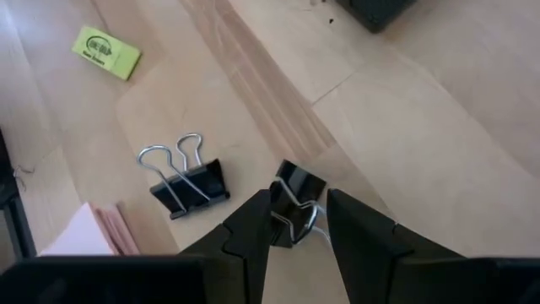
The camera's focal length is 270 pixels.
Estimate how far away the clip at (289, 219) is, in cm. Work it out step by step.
Actual size ≈ 3.5 cm
Edges: (282, 247), (302, 169)
Apparent size = √((302 - 282)² + (247 - 169)²) = 81 px
Distance = focal length · actual size / apparent size = 270 · 3.5 / 81 = 11.7 cm
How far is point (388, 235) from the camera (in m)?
0.065
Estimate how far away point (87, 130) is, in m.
0.169
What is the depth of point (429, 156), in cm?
10.9
